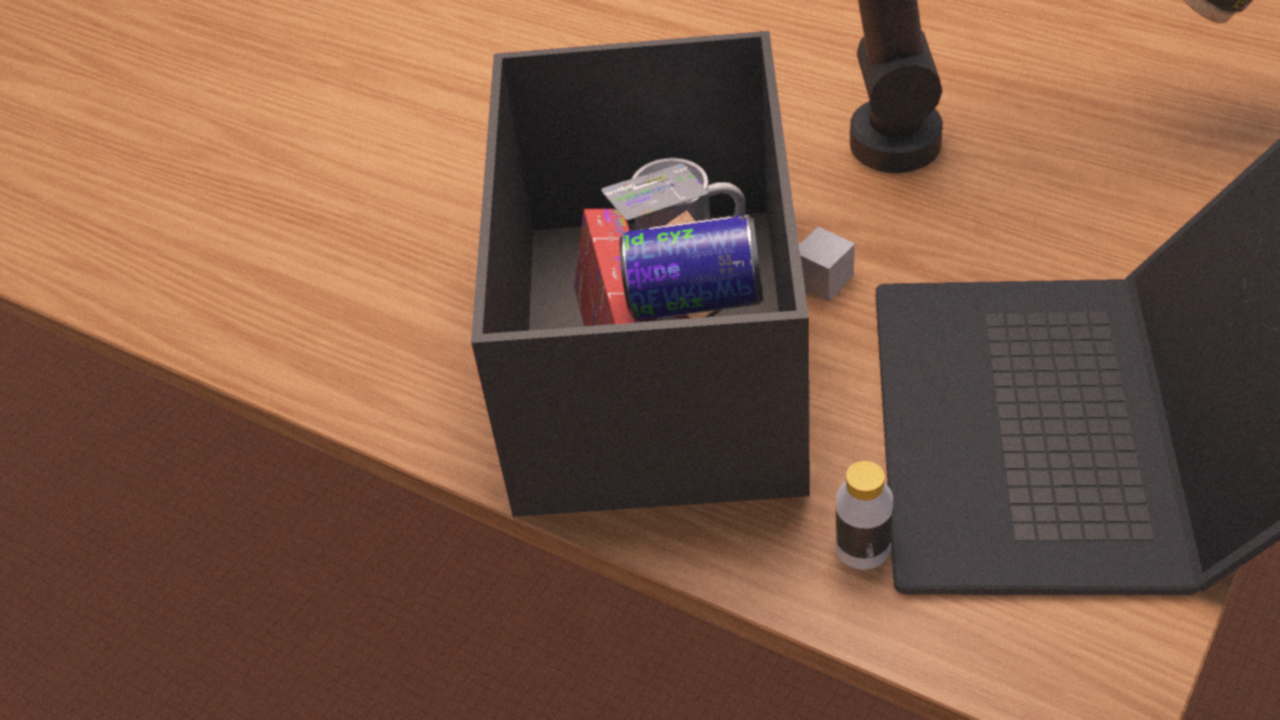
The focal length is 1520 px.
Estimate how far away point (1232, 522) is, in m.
1.198
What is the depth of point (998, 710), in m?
1.162
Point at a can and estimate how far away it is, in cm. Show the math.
Pixel: (691, 268)
Edges: (622, 277), (758, 259)
Size in pixels = √((758 − 622)² + (277 − 259)²) = 137 px
Physical size ≈ 10.9 cm
Depth = focal length × physical size ÷ size in pixels = 1520 × 10.9 ÷ 137 = 120.9 cm
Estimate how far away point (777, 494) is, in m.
1.315
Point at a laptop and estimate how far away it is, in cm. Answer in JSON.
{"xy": [1092, 416], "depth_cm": 133.6}
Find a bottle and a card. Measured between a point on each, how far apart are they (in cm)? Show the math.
Bottle: pixel (863, 517), depth ≈ 121.3 cm
Card: pixel (654, 191), depth ≈ 141.4 cm
Offset across the image ≈ 32.7 cm
Depth offset = 141.4 − 121.3 = 20.1 cm
Total distance = √(offset across the image² + depth offset²) = √(32.7² + 20.1²) = 38.4 cm
